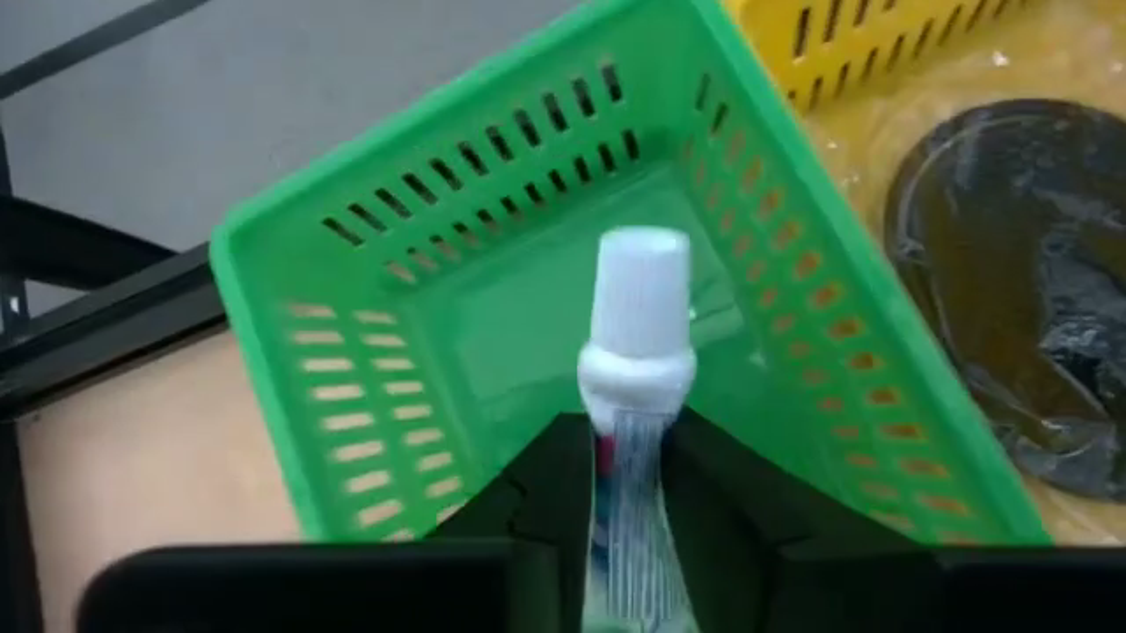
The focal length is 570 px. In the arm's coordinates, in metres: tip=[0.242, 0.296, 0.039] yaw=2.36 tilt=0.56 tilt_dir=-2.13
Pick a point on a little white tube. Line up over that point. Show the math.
Little white tube: at (634, 378)
Where the gripper would land: (620, 423)
Error right in the picture ≈ 0.004 m
Error up in the picture ≈ 0.006 m
Picture right, in the arm's axes = (cos(yaw), sin(yaw)) = (cos(2.36), sin(2.36)) = (-0.710, 0.704)
Picture up, in the arm's axes = (-sin(yaw), cos(yaw)) = (-0.704, -0.710)
Move = error right × picture right + error up × picture up = 0.004 × (-0.710, 0.704) + 0.006 × (-0.704, -0.710) = (-0.007, -0.001) m
Target = tip + move = (0.242, 0.296) + (-0.007, -0.001) = (0.235, 0.295) m
Distance to move = √((-0.007)² + (-0.001)²) = 0.007 m
Lined up to begin with (within 0.02 m)? 0.007 < 0.02, so yes
